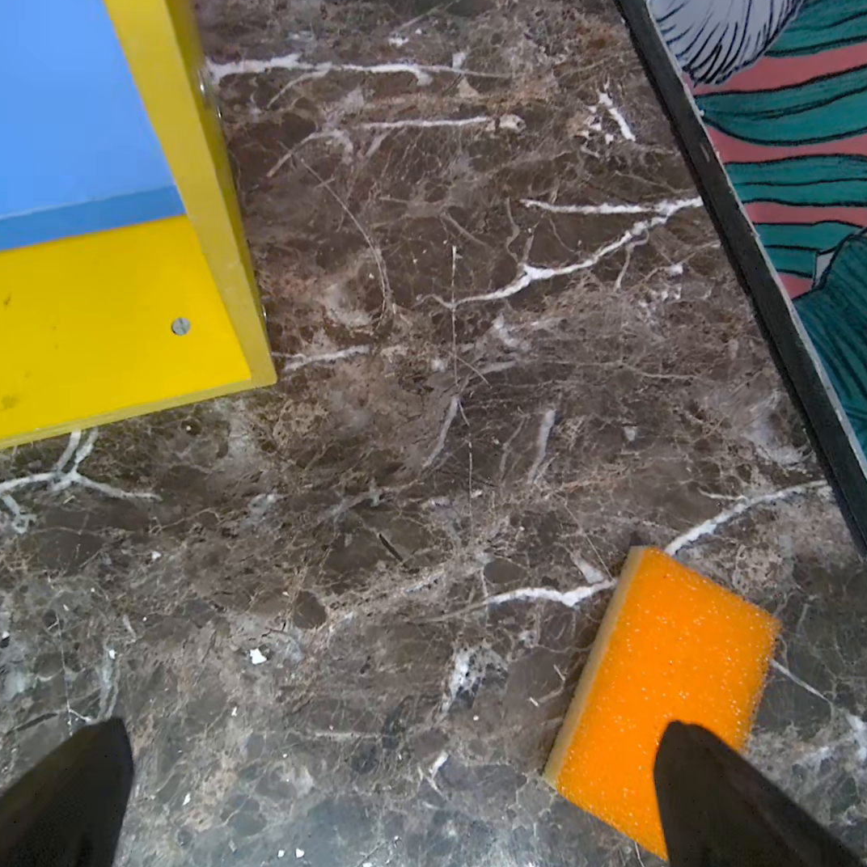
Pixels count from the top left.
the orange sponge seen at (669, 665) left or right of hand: Right.
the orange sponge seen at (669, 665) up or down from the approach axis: Down.
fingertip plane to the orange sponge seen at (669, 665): 11.8cm.
